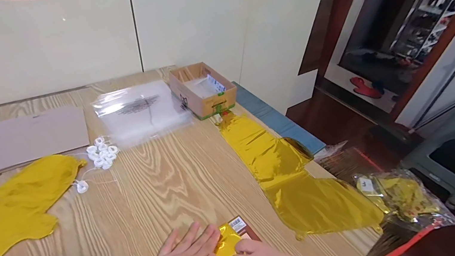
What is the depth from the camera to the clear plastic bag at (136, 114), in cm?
65.6
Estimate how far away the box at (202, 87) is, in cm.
69.3
